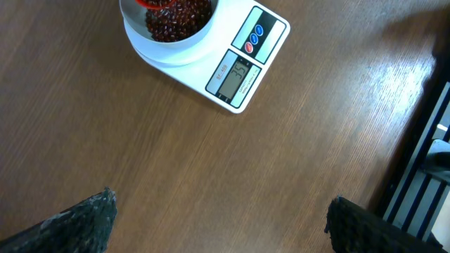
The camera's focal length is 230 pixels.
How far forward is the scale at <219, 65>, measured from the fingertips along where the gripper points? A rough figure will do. about 26 cm
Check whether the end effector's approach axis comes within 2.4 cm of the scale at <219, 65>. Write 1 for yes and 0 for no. 1
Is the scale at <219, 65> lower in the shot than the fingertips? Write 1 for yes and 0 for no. 0
